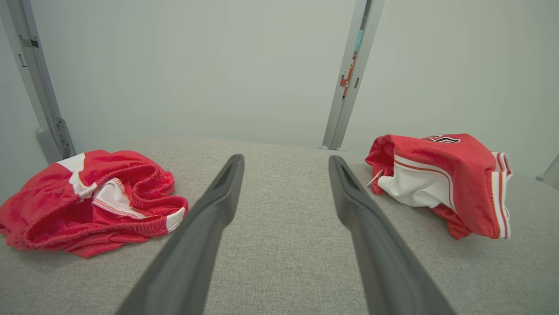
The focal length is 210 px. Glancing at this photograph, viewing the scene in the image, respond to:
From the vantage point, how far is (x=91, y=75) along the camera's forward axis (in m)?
0.674

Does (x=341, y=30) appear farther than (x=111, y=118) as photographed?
No

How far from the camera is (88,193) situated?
226 mm

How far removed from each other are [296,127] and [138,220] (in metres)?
0.600

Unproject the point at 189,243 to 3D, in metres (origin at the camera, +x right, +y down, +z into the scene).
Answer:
(-0.027, 0.028, 0.064)

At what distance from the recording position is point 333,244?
24.9cm

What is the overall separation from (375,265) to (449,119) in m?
0.921

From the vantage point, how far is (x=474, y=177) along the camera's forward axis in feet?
0.779

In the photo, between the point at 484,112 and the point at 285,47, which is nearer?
the point at 285,47

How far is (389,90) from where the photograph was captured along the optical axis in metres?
0.707

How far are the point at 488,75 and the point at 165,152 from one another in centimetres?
98.8

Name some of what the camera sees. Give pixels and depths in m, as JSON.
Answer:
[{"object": "garment", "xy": [441, 174], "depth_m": 0.273}]

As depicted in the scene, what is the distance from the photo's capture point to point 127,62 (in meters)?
0.657

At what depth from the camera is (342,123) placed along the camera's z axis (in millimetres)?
760

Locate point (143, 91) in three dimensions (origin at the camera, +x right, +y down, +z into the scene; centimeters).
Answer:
(-45.3, -20.0, 70.1)

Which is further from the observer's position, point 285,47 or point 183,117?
point 183,117

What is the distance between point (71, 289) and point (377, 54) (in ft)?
2.645

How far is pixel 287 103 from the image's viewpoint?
724 millimetres
